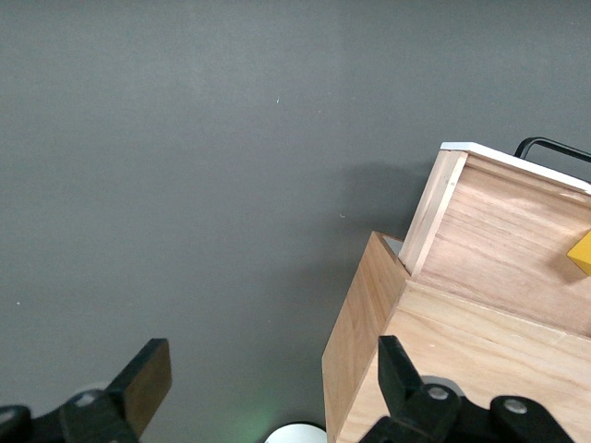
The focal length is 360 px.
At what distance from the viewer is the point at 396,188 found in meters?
0.566

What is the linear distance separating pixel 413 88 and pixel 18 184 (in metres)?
0.642

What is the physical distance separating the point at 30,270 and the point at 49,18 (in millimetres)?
407

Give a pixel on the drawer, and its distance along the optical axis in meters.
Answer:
[508,240], 0.460 meters

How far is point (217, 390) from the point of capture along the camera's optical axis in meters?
0.678

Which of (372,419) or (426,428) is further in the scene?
(372,419)

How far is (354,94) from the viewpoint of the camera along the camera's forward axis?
530mm

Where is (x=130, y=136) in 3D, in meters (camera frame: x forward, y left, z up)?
(0.553, 0.261, 0.139)

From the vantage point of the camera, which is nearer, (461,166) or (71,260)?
(461,166)

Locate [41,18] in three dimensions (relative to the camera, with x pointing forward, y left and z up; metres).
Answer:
(0.512, 0.370, 0.297)

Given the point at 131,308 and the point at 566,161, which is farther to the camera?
the point at 131,308

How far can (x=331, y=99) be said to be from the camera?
0.532 m

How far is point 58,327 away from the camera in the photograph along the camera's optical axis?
2.128 ft

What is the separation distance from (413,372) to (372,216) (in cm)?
47.0

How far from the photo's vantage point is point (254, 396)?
0.680m

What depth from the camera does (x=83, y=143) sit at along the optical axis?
0.558m

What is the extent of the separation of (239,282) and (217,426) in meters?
0.316

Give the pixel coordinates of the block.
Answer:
(582,254)

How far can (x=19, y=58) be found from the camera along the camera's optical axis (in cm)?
52.7
